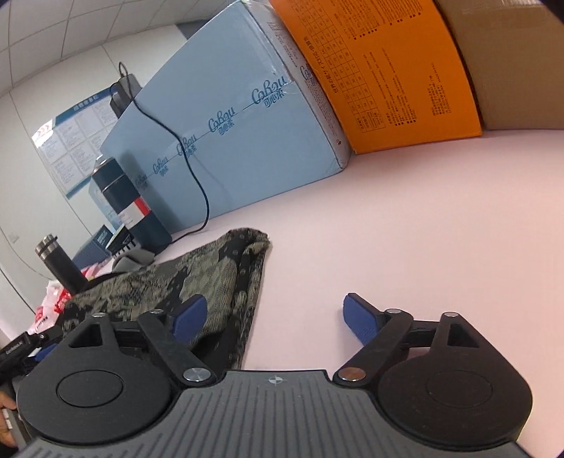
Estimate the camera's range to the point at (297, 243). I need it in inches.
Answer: It's roughly 10.1 in from the lens.
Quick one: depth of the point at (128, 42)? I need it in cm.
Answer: Looks like 208.1 cm.
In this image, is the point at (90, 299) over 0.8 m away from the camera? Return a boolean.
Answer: false
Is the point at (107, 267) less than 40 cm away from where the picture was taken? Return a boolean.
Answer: false
